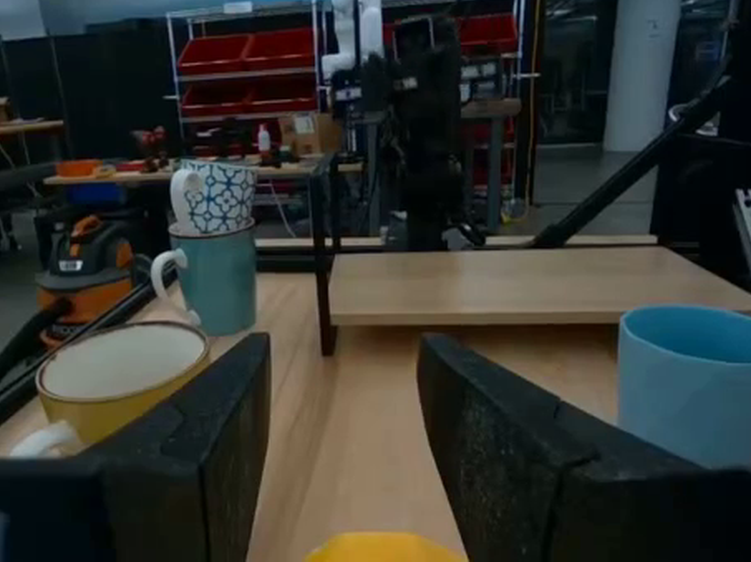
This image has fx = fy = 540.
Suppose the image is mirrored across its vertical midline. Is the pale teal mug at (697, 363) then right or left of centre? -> Left
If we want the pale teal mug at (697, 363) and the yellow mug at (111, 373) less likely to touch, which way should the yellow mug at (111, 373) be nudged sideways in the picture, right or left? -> Left
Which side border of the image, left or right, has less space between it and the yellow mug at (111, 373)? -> Left
